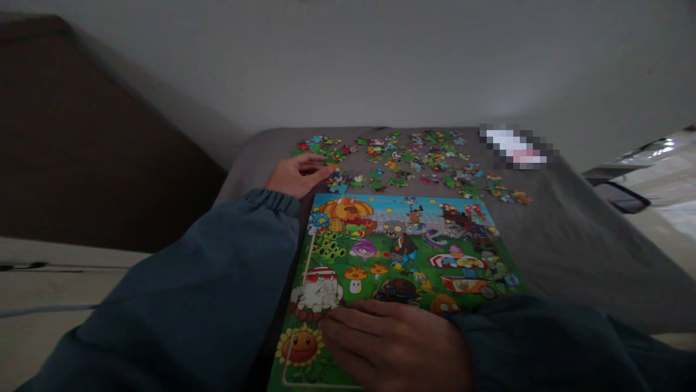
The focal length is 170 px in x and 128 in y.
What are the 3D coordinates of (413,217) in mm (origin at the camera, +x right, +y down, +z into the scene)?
(100, 45, 290)

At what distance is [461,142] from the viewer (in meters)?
0.415

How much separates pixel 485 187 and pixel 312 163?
0.328m

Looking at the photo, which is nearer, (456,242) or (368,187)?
(456,242)

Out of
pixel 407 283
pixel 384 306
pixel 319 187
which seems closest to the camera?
pixel 384 306

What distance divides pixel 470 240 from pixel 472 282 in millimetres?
76

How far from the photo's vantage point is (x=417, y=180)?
34.0 centimetres

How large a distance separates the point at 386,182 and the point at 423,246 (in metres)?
0.161

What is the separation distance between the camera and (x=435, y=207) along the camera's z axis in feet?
0.998

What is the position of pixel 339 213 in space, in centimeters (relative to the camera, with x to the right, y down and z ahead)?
(-2.3, 3.6, 28.9)

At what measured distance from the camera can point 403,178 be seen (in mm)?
342

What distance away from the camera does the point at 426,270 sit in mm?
236

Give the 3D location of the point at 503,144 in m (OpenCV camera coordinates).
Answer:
(0.349, -0.162, 0.405)

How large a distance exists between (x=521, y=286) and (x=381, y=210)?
8.66 inches

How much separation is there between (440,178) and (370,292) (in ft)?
0.942

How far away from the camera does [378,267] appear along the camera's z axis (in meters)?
0.237

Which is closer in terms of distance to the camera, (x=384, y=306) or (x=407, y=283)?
(x=384, y=306)

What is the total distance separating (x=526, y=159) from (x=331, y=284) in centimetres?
50.7

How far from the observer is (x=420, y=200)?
0.313 metres

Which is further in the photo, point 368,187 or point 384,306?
point 368,187

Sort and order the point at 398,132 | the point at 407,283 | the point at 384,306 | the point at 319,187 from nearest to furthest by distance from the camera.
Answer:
the point at 384,306, the point at 407,283, the point at 319,187, the point at 398,132

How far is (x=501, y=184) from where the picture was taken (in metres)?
0.339

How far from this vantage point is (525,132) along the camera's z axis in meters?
0.383
